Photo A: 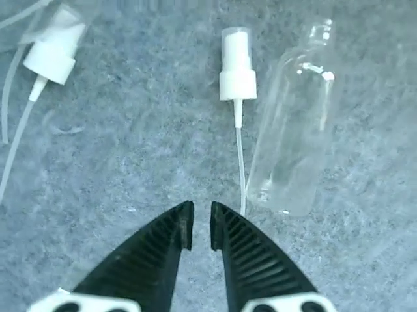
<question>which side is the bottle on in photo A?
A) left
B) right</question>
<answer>B</answer>
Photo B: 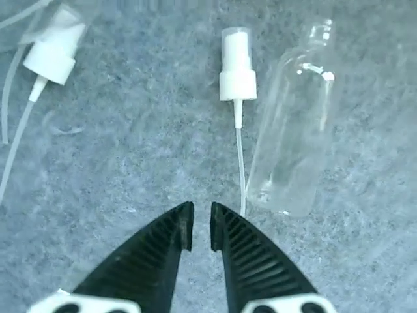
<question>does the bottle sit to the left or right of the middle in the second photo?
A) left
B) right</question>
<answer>B</answer>
